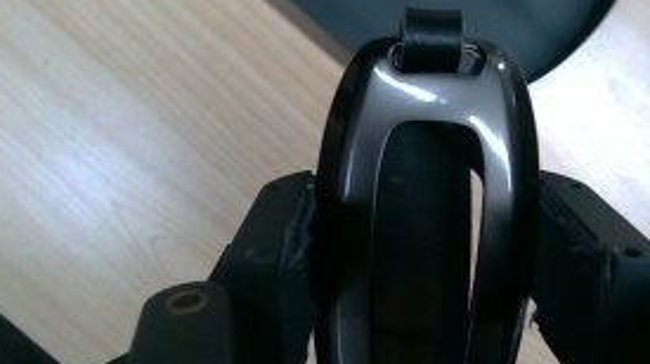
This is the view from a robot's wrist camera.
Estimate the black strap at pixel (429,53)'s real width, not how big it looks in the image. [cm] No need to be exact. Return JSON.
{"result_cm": 1}
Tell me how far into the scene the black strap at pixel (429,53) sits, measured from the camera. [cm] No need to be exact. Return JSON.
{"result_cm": 9}
